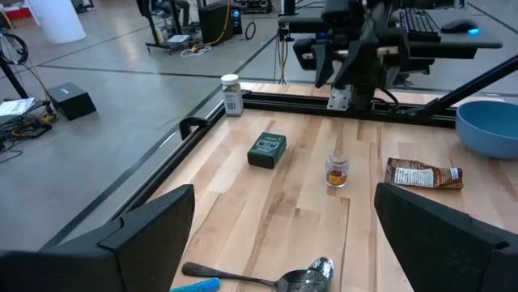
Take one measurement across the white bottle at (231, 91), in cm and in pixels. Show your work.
Real span ≈ 10.9 cm
Edge pixels: (230, 74), (234, 115)
Span in the image = sqrt((234 - 230)^2 + (115 - 74)^2) = 41 px
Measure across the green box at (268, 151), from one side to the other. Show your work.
Real span ≈ 6.3 cm
Edge pixels: (255, 142), (279, 158)
Span in the image = sqrt((279 - 255)^2 + (158 - 142)^2) = 29 px
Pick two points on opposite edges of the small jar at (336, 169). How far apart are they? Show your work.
Real span ≈ 3.9 cm
Edge pixels: (325, 169), (348, 169)
Span in the image = 348 - 325 = 23 px
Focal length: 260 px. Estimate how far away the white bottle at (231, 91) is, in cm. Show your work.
Depth = focal length * real span / span in the image = 260 * 10.9 / 41 = 69.1 cm
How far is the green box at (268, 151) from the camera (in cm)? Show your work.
Depth = focal length * real span / span in the image = 260 * 6.3 / 29 = 56.5 cm
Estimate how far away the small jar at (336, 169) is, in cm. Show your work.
Depth = focal length * real span / span in the image = 260 * 3.9 / 23 = 44.1 cm
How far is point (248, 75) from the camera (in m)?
3.317
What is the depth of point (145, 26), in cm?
548.2
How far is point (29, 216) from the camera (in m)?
1.681
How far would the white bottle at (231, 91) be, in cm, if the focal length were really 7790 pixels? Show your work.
Depth = focal length * real span / span in the image = 7790 * 10.9 / 41 = 2071.0 cm
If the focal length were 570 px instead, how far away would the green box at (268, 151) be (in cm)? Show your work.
Depth = focal length * real span / span in the image = 570 * 6.3 / 29 = 123.8 cm
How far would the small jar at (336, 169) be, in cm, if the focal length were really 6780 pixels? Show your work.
Depth = focal length * real span / span in the image = 6780 * 3.9 / 23 = 1149.7 cm
